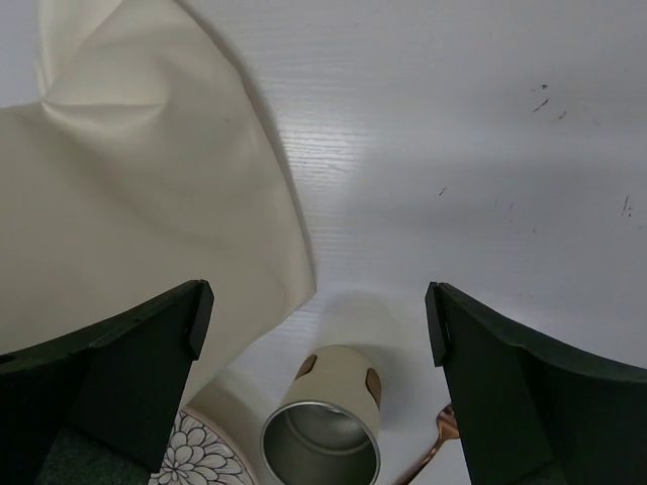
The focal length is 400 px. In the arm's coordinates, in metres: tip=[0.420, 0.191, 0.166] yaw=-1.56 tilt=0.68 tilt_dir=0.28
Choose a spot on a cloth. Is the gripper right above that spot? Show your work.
Cloth: at (102, 159)
Spot straight below the gripper: (366, 225)
Offset right in the image: about -0.142 m
Offset up in the image: about 0.047 m
Image right, in the arm's axes = (cos(yaw), sin(yaw)) = (cos(-1.56), sin(-1.56)) = (0.011, -1.000)
Image up, in the arm's axes = (-sin(yaw), cos(yaw)) = (1.000, 0.011)
Move = offset right * image right + offset up * image up = -0.142 * (0.011, -1.000) + 0.047 * (1.000, 0.011) = (0.045, 0.143) m
Target = tip + move = (0.420, 0.191) + (0.045, 0.143) = (0.465, 0.334) m
Length of the move = sqrt(0.045^2 + 0.143^2) = 0.150 m
Lined up (within 0.02 m)? 0.150 >= 0.02, so no
